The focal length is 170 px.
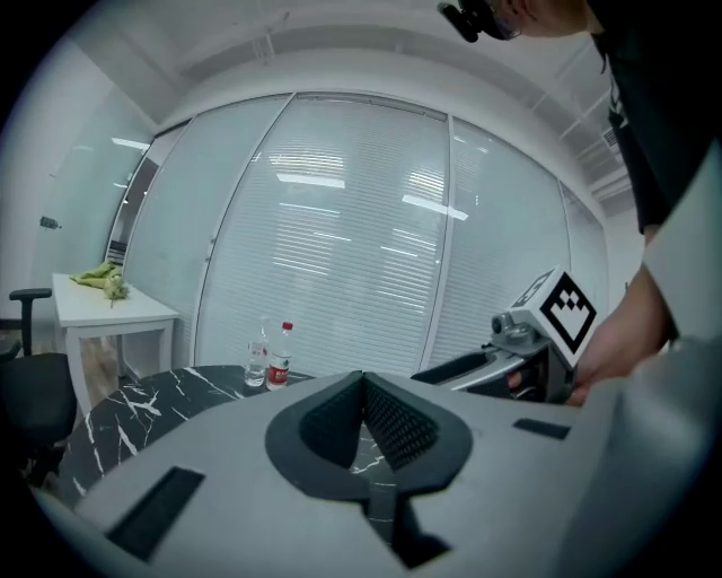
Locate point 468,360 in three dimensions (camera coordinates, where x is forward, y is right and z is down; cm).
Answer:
(17.6, 13.0, 8.8)

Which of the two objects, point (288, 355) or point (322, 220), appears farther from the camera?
point (322, 220)

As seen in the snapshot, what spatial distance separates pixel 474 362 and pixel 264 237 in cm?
86.2

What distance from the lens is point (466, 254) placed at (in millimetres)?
728

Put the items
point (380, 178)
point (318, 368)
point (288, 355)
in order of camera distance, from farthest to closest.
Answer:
point (380, 178)
point (318, 368)
point (288, 355)

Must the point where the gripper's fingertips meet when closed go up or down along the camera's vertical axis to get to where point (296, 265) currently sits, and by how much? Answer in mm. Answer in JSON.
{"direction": "up", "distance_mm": 150}

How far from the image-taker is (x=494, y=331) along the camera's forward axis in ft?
0.537

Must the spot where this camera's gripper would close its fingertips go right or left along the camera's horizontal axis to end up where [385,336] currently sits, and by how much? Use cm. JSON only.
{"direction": "right", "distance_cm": 9.3}

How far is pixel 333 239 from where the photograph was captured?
72.2cm

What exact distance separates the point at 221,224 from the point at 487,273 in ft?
4.486

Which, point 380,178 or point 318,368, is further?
point 380,178

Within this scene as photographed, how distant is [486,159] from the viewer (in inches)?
30.73

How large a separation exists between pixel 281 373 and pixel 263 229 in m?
0.632

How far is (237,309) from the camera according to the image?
26.97 inches

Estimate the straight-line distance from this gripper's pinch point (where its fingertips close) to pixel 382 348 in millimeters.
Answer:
622

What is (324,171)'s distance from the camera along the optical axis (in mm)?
746

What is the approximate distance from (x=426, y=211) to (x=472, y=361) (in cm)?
74.9

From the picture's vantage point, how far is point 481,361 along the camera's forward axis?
16.5 cm

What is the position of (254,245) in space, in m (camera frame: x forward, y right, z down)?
(0.710, -0.501, -0.200)

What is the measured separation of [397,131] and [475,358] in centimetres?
118.0

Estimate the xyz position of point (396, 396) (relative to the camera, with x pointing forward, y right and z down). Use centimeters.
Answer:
(7.3, 1.7, 5.3)

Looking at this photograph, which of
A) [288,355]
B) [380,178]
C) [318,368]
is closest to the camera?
[288,355]

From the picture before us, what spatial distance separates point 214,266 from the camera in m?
0.693

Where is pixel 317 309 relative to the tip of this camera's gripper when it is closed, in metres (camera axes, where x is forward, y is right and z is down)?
(0.589, -0.192, 0.039)

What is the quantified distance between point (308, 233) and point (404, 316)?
21.96 inches

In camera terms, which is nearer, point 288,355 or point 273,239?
point 288,355

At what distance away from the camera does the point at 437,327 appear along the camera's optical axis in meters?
0.688
